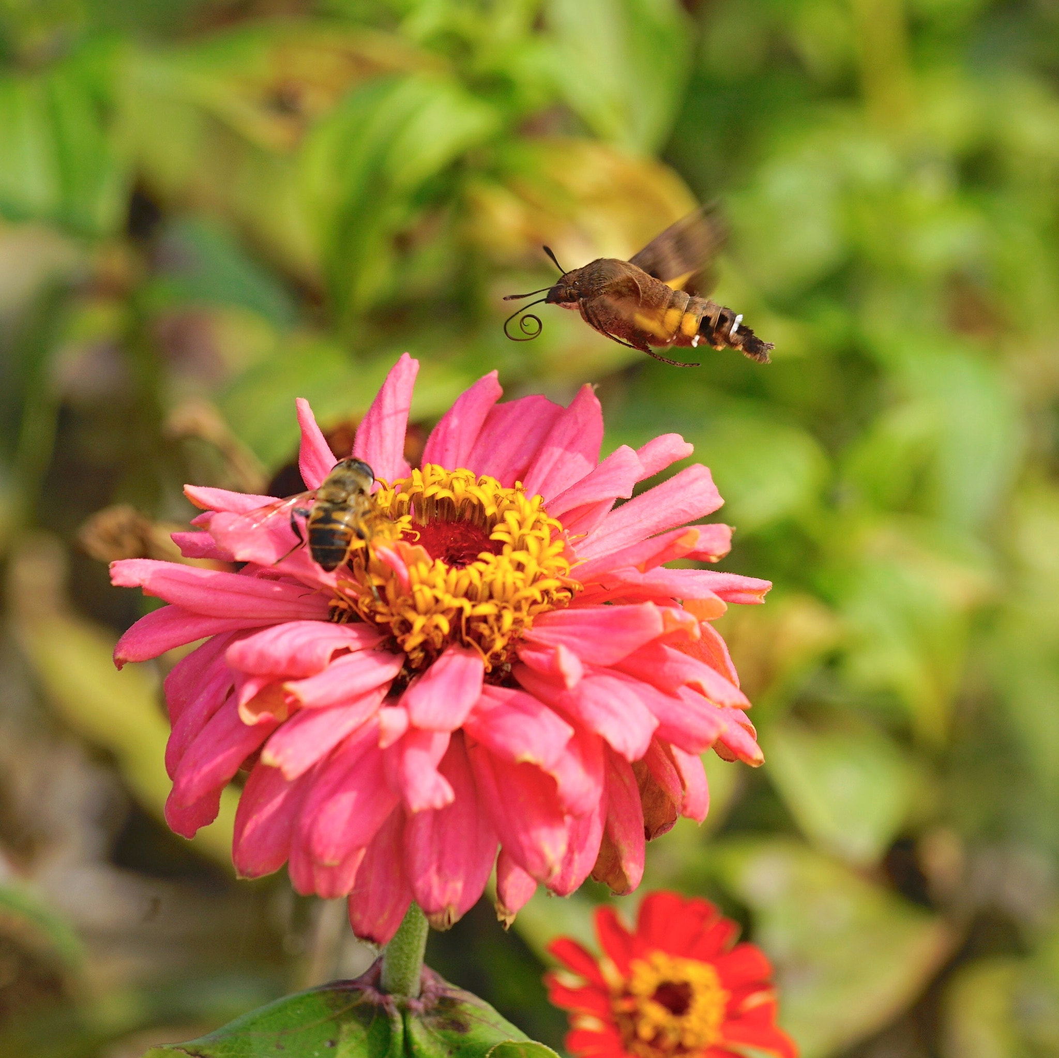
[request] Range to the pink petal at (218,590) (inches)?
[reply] 7.3
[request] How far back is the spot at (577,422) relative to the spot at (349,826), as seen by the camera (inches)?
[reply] 1.4
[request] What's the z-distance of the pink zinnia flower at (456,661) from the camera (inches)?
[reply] 7.2
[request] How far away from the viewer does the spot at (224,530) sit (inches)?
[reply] 7.4
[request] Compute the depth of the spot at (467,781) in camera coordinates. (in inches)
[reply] 7.1
